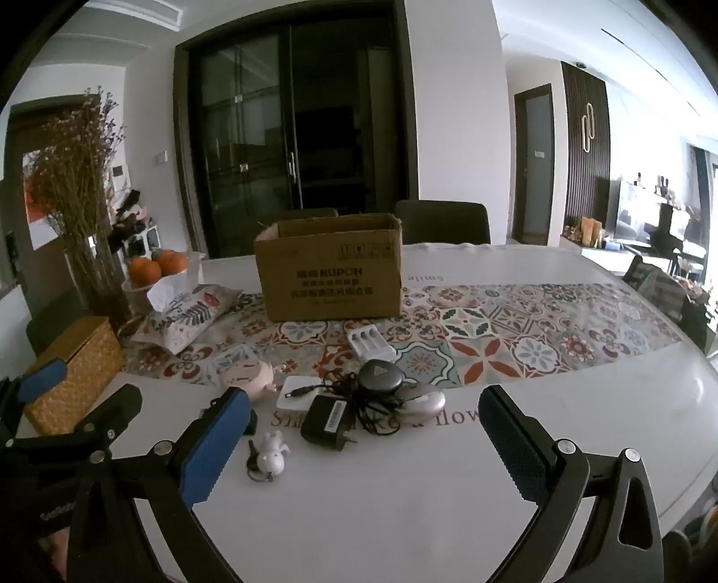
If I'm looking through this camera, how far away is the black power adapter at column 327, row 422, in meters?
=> The depth is 0.25 m.
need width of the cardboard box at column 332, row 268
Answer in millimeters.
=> Looks like 222 mm.
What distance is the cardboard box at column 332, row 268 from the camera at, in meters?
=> 0.41 m or so.
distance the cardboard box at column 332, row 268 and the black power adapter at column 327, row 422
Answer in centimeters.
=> roughly 23 cm
